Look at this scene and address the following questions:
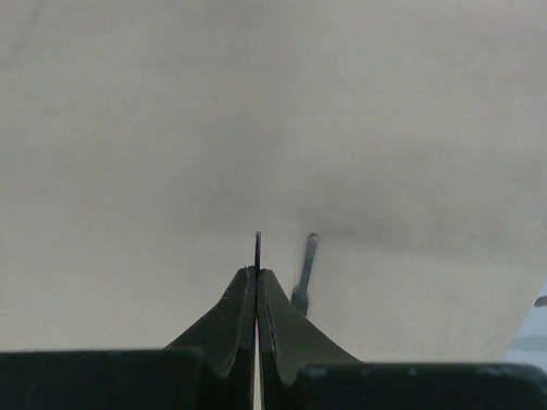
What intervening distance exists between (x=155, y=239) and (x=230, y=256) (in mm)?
34

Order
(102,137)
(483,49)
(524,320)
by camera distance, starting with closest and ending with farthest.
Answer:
(483,49), (102,137), (524,320)

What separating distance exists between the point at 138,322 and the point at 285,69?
0.14 m

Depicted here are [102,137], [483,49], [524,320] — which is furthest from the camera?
[524,320]

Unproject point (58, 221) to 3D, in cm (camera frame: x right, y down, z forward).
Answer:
(-9.7, 0.8, 19.0)

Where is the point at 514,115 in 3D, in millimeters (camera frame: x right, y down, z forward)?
(84, -31, 153)

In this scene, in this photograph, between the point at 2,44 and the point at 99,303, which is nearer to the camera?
the point at 2,44

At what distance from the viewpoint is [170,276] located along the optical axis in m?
0.20

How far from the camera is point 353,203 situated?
0.17 m

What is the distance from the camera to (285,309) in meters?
0.10

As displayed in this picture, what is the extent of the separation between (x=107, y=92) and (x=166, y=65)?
0.03 metres

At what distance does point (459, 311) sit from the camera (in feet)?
0.63

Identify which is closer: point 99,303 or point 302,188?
point 302,188

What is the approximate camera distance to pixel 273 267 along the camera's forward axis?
0.19 metres

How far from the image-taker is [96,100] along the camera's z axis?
0.539 ft

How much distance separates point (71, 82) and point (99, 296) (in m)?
0.10

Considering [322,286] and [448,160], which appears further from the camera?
[322,286]

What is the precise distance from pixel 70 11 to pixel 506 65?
0.494 ft

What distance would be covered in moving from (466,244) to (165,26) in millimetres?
143

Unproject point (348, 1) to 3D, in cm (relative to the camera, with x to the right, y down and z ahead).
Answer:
(2.4, -6.6, 14.3)

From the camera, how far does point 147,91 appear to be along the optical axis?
6.33 inches

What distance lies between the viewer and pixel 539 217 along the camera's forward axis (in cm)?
16.9

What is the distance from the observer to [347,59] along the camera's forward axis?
0.492ft
